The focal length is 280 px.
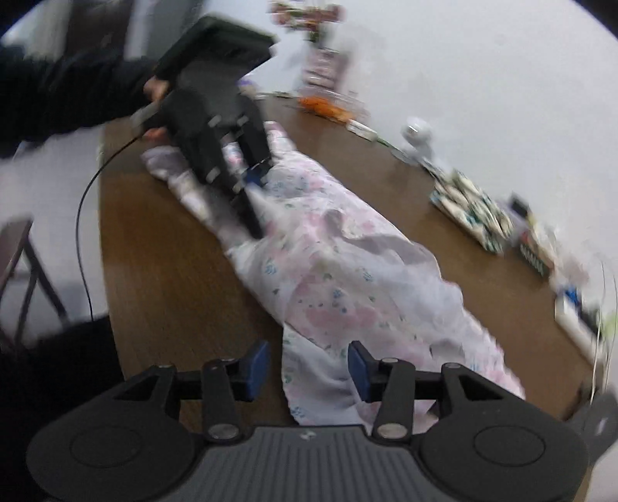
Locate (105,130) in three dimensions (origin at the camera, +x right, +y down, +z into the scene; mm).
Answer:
(-408, -300, 416)

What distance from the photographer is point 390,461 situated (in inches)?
1.79

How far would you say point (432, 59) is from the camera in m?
0.610

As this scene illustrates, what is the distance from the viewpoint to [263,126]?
233mm

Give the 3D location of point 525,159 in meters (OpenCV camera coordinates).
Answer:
(0.526, -0.288, 0.500)

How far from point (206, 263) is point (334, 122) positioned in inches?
27.71

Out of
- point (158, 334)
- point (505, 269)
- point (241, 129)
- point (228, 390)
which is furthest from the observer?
point (505, 269)

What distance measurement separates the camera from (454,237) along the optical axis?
0.387 meters

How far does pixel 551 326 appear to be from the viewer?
0.296m

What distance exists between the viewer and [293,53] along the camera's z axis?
1.108 metres

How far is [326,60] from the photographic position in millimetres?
815

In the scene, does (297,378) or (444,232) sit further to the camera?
(444,232)

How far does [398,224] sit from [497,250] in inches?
7.77

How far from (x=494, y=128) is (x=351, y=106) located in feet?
1.594

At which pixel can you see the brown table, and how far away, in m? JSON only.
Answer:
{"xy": [162, 270], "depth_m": 0.211}

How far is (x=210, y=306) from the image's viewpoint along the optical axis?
0.200 meters

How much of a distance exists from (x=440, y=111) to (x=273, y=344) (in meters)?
0.811

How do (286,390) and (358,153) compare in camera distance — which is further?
(358,153)
